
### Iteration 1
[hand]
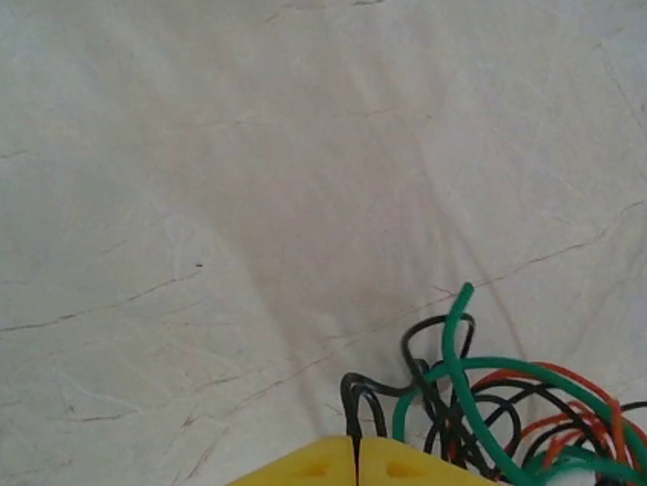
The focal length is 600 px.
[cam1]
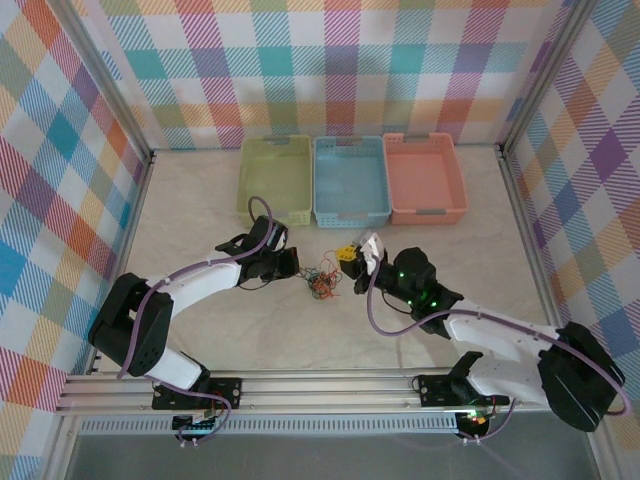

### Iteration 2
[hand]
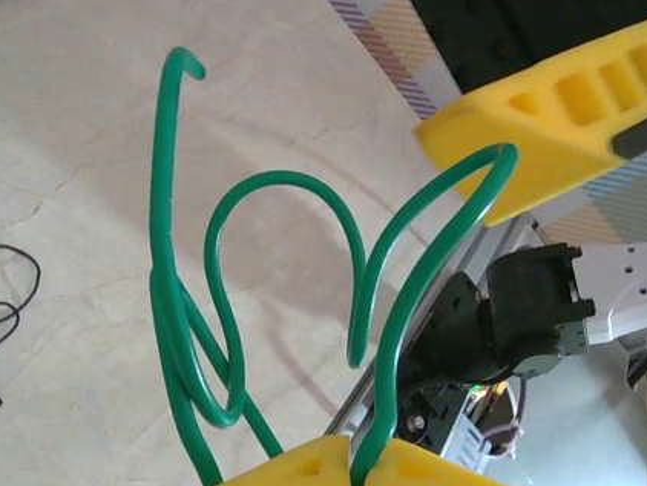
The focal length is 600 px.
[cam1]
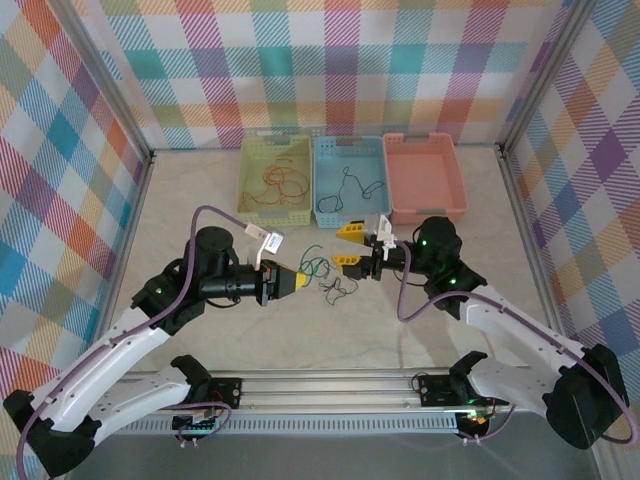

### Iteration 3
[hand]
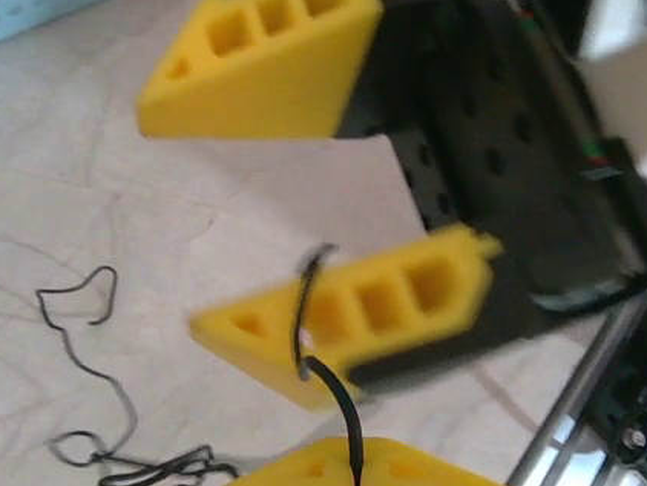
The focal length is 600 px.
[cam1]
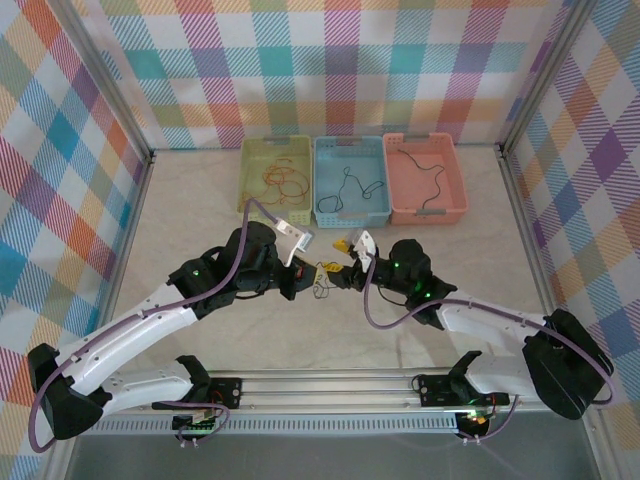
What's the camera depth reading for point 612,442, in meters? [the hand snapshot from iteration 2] About 0.662 metres
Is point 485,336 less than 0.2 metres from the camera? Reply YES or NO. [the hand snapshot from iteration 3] YES
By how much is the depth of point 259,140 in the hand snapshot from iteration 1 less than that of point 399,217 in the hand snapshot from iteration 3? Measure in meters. 0.269 metres
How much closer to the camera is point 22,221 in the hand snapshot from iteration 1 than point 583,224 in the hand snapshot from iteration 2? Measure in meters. 0.628 metres
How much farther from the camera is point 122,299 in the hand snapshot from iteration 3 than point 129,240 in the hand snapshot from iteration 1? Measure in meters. 0.192 metres
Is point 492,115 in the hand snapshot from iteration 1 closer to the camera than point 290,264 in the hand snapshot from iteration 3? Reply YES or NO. YES
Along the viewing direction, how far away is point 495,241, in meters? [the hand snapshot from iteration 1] About 0.170 metres
